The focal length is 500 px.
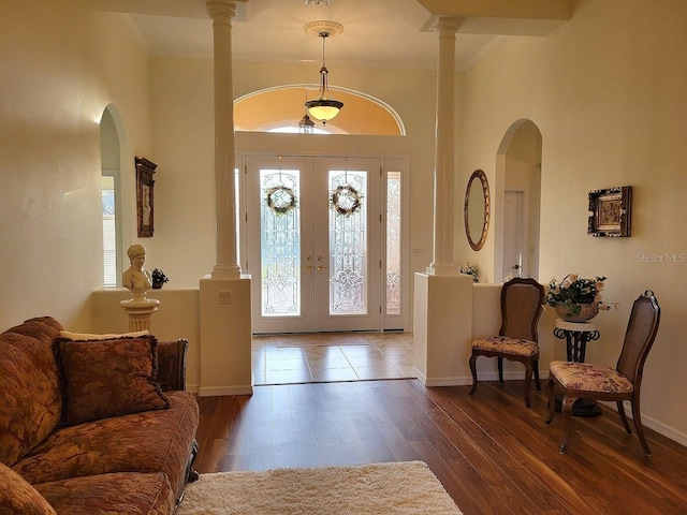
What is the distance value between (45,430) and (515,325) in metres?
3.66

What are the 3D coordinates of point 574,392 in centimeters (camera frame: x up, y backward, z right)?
(-86, -320, 148)

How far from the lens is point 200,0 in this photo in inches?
164

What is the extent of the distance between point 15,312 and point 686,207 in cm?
431

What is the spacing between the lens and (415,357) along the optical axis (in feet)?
16.1

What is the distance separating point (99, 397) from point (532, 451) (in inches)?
103

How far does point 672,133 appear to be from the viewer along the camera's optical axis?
11.3ft

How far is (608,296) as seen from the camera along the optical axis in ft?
13.4

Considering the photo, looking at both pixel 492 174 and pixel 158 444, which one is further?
pixel 492 174

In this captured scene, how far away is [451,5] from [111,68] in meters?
3.21

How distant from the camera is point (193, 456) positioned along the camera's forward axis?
9.18ft

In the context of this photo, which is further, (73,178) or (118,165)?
(118,165)

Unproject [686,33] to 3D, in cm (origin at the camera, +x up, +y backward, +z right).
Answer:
(149, -332, 228)

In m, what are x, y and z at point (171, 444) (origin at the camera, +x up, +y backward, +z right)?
(-0.85, -2.28, -0.79)

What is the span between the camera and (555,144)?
4824 mm

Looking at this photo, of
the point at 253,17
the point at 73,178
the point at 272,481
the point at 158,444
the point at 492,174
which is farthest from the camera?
the point at 492,174

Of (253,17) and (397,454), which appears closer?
(397,454)

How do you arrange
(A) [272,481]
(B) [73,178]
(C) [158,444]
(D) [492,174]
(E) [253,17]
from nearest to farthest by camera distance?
(C) [158,444] → (A) [272,481] → (B) [73,178] → (E) [253,17] → (D) [492,174]

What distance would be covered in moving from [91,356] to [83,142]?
218 cm

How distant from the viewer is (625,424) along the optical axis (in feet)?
11.1

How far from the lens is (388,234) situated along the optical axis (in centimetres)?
695

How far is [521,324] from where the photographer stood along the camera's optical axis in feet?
14.6

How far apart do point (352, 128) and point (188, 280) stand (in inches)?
127
